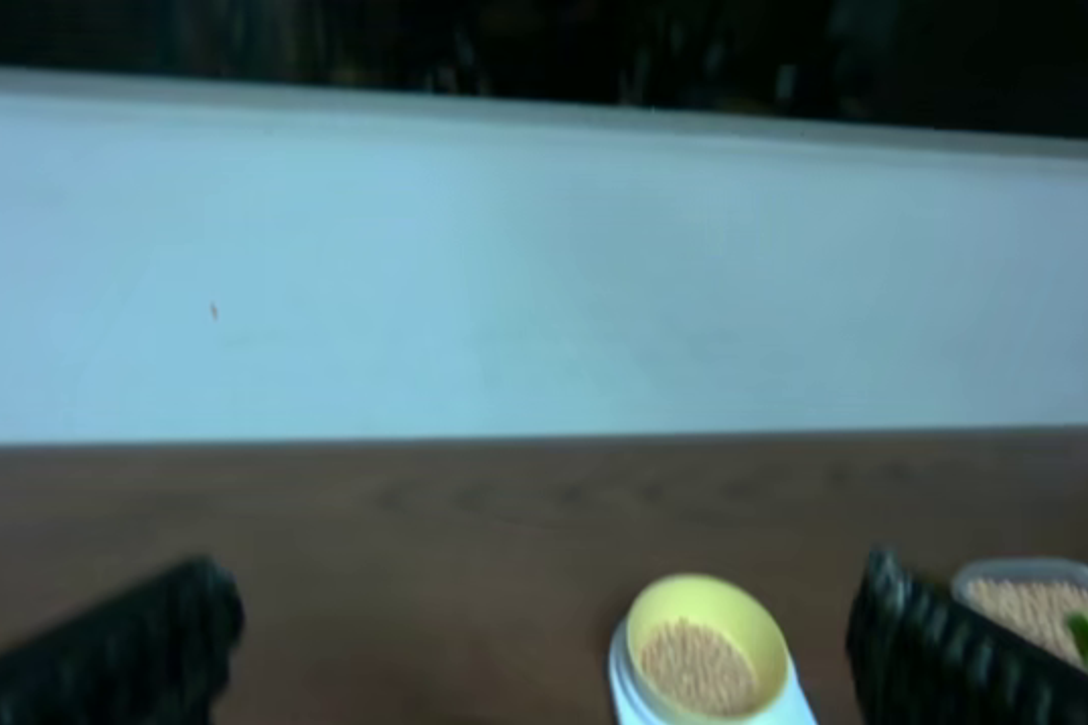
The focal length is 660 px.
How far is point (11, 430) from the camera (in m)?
0.694
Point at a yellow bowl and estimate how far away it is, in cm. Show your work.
Pixel: (695, 598)
Edges: (629, 652), (787, 652)
Span in pixels = 787 - 629 = 158 px
Physical span ≈ 11.7 cm
Depth = focal length × physical span / span in pixels = 660 × 11.7 / 158 = 48.9 cm
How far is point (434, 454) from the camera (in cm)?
75.4
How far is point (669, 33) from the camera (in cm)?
59.0
